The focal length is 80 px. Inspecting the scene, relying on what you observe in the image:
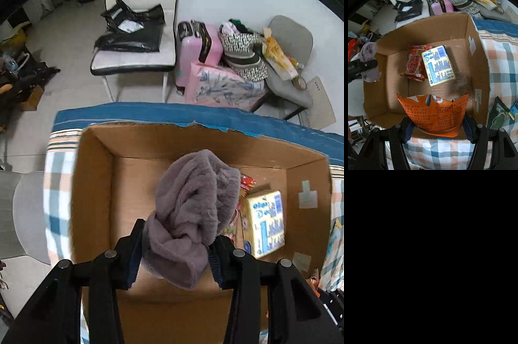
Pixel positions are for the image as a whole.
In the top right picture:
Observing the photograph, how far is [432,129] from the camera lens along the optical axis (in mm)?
75

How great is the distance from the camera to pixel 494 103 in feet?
0.576

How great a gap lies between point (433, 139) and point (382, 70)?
313mm

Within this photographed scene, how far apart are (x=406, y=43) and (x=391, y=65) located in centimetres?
11.1

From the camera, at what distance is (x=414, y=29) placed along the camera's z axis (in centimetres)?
17.3

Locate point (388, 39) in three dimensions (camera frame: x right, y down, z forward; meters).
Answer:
(-0.139, -0.139, 0.189)

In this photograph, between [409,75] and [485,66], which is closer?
[485,66]

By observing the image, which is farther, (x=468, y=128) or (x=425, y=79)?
(x=425, y=79)

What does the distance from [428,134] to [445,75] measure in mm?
134

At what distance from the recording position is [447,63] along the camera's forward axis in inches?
7.13

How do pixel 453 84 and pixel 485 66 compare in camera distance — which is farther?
pixel 453 84

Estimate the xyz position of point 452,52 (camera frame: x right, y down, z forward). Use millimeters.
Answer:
(59, -100, 224)

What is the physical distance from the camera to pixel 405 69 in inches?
9.59

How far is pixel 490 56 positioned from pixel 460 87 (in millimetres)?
137

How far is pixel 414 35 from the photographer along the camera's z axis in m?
0.196

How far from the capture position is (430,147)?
22.8cm

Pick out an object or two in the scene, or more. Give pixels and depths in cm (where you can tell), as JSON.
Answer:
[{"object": "plaid cloth", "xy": [515, 68]}, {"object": "dark green pouch", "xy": [498, 115], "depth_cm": 15.2}, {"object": "box", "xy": [478, 68], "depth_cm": 14.4}, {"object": "orange snack bag", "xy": [433, 112], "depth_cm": 7.8}, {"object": "red candy bag", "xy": [414, 62], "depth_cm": 23.0}]

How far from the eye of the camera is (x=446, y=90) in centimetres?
22.9
